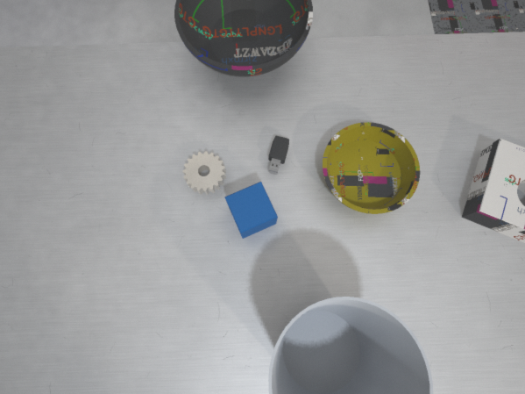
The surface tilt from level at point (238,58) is 0°.
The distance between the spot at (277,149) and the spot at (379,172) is 9.2 centimetres.
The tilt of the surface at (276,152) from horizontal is 2°.
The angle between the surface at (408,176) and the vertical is 18°.
